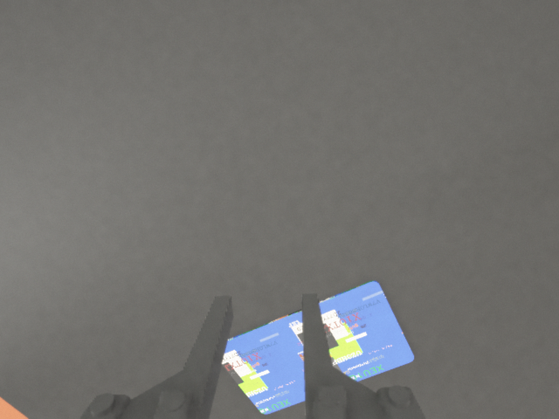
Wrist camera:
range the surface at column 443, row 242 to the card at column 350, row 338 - 2.5 inches
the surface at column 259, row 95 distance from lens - 4.5 inches
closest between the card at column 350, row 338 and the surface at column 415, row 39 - the surface at column 415, row 39
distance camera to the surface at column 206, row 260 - 5.6 inches
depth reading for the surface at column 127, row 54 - 4.4 inches
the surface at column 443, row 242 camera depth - 5.3 inches
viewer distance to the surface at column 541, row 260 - 5.4 inches
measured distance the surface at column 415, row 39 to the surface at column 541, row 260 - 4.3 inches
